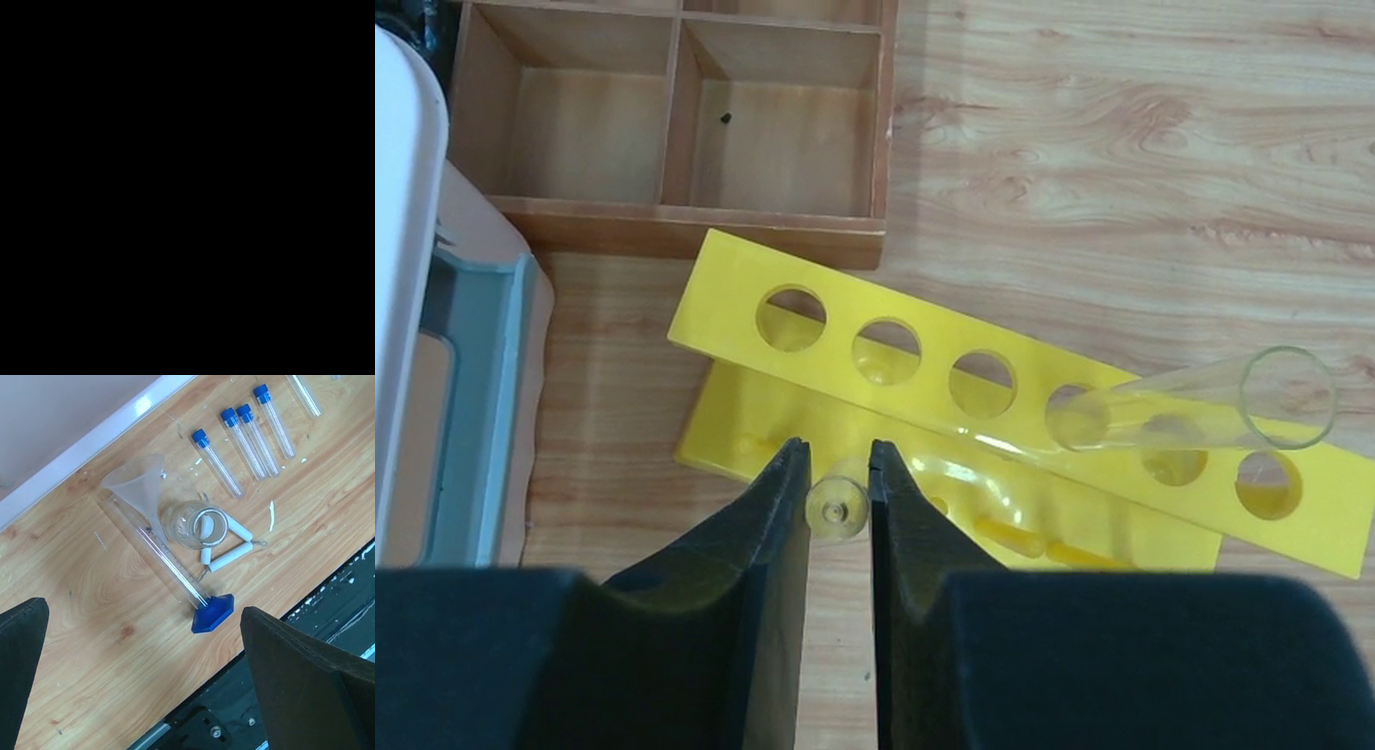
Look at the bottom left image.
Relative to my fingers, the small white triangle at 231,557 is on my right.
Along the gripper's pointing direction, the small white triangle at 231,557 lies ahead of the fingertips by 6.6 in.
